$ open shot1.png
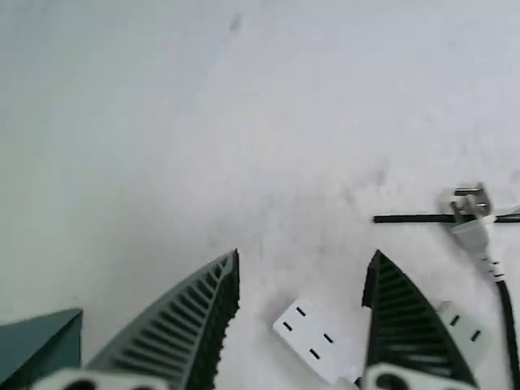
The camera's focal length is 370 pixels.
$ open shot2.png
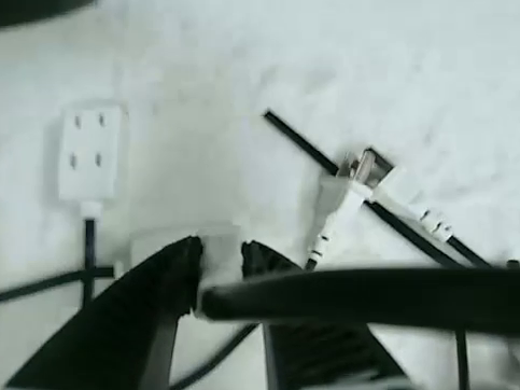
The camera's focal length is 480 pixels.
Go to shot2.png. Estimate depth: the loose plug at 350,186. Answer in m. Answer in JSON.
{"answer_m": 0.225}

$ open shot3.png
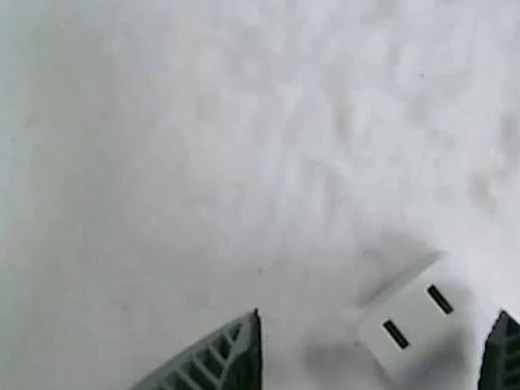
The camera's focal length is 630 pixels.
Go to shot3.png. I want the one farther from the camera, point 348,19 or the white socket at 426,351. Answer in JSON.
{"answer": "point 348,19"}

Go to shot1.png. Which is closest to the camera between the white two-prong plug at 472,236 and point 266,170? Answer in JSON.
{"answer": "white two-prong plug at 472,236"}

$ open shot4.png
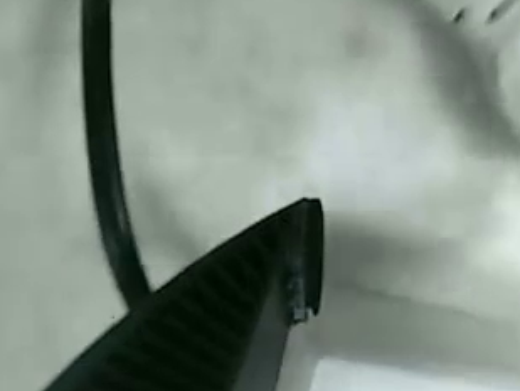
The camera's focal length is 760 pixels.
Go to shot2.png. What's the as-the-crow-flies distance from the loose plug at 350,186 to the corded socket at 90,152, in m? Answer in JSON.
{"answer_m": 0.126}

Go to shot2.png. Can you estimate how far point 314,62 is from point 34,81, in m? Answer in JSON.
{"answer_m": 0.150}

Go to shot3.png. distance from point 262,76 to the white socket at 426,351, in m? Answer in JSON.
{"answer_m": 0.086}

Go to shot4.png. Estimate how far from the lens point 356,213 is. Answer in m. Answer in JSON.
{"answer_m": 0.133}

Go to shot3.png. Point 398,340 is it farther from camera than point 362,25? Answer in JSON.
{"answer": false}

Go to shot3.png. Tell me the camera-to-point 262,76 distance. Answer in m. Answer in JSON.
{"answer_m": 0.178}

